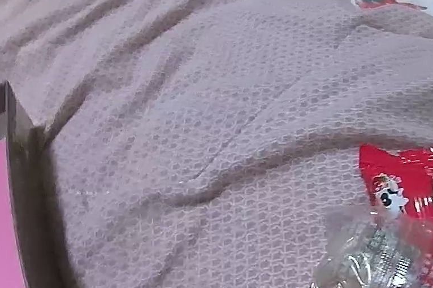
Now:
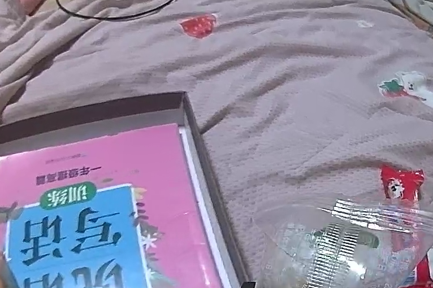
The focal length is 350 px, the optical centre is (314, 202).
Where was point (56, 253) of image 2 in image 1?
out of view
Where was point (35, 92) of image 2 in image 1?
out of view
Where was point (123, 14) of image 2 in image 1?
out of view
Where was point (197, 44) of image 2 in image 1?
out of view
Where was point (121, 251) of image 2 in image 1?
out of view
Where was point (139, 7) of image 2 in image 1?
out of view
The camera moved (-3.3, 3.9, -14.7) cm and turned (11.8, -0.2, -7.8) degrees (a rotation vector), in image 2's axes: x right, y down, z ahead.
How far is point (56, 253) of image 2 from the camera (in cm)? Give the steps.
Match in image 1: out of view, so can't triangulate
Estimated depth ≈ 19.0 cm
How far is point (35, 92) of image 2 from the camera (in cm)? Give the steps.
Match in image 1: out of view, so can't triangulate
Estimated depth ≈ 26.5 cm
